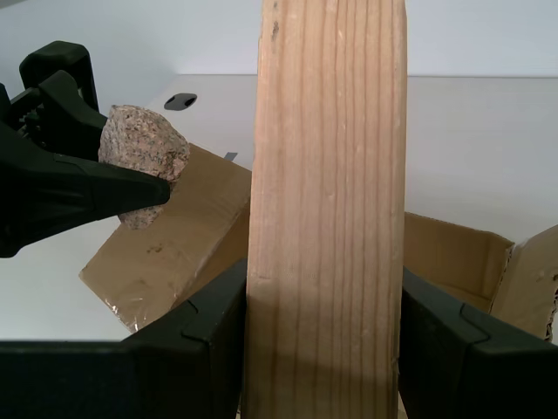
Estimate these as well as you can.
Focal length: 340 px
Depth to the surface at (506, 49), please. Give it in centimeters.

47.0 cm.

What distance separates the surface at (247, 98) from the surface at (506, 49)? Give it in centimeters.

44.8 cm.

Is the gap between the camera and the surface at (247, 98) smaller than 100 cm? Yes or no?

Yes.

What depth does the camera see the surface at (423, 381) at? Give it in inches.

3.0 in.

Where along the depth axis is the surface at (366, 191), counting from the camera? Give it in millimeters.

77 mm.

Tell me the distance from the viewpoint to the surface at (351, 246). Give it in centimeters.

7.7 cm.

